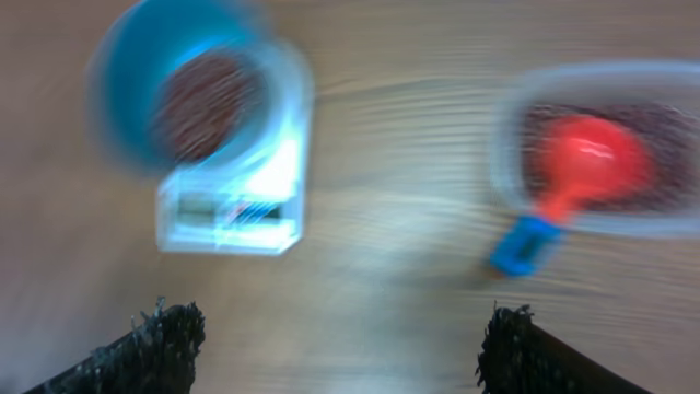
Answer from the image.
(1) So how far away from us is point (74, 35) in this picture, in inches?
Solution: 18.6 inches
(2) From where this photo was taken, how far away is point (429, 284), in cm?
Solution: 33.7 centimeters
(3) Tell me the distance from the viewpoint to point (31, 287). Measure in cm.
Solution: 44.8 centimeters
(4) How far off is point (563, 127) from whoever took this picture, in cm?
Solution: 29.0 centimeters
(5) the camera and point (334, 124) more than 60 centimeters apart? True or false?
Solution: false
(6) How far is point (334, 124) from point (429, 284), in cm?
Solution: 18.8 centimeters
